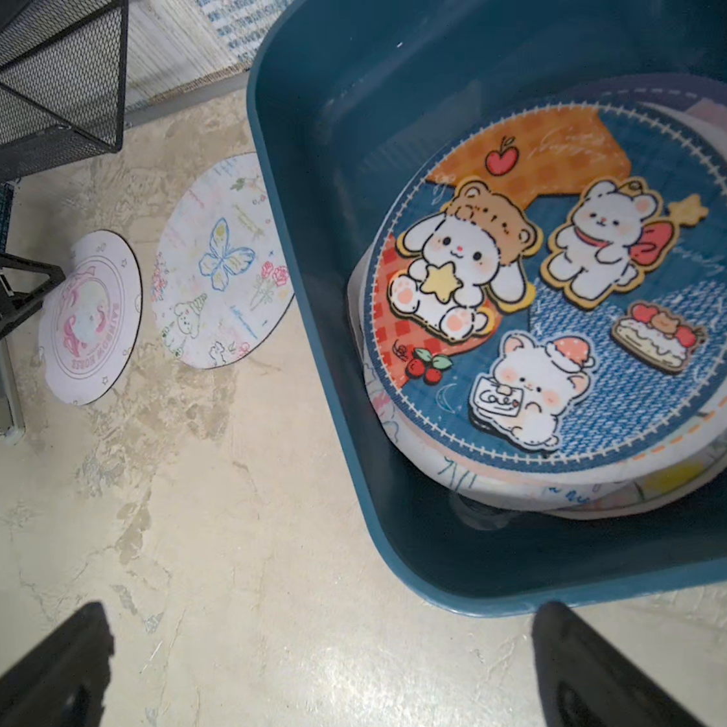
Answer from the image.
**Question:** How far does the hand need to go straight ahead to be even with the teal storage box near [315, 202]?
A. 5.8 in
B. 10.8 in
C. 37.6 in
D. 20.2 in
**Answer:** B

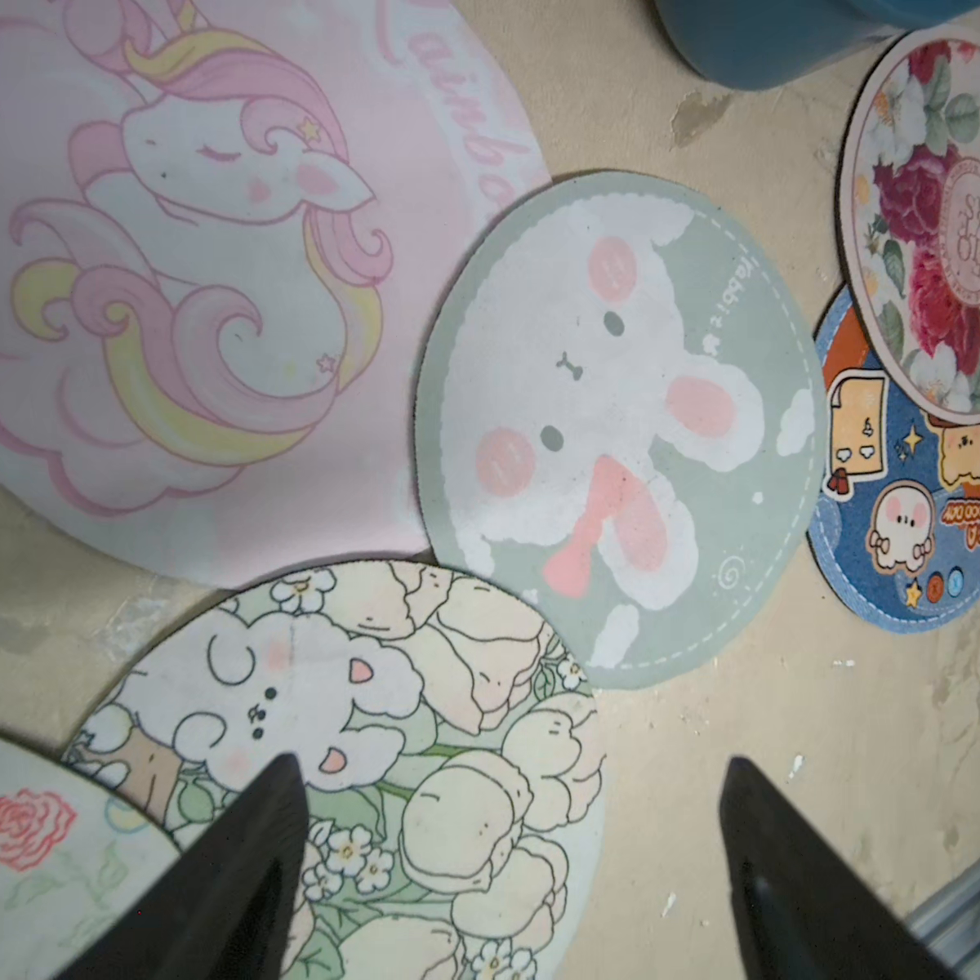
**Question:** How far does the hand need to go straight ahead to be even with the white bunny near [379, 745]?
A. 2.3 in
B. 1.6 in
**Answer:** A

